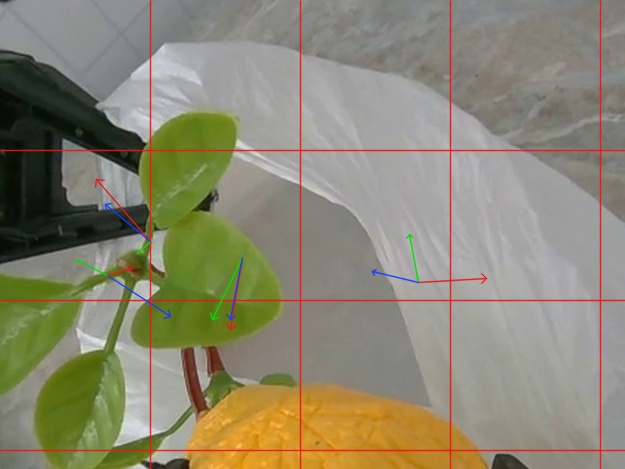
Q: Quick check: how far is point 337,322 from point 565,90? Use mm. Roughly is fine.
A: About 245mm.
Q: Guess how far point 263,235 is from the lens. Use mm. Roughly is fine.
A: 481mm.
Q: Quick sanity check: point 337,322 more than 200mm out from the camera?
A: Yep
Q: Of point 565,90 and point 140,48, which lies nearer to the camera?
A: I'd say point 565,90.
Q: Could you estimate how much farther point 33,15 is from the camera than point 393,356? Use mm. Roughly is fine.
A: Approximately 256mm.
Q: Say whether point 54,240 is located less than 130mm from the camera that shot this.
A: Nope
